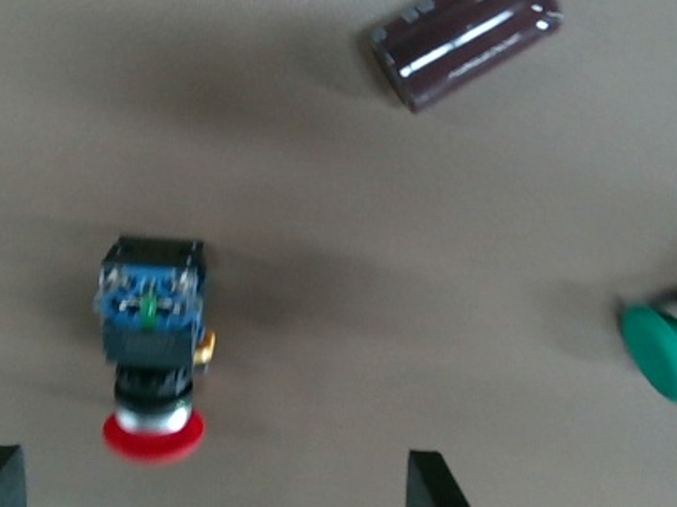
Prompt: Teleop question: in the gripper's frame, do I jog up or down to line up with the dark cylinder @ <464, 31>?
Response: up

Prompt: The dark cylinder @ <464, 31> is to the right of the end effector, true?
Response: yep

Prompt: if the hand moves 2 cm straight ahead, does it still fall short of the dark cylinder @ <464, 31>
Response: yep

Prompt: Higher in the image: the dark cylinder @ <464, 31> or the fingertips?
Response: the dark cylinder @ <464, 31>

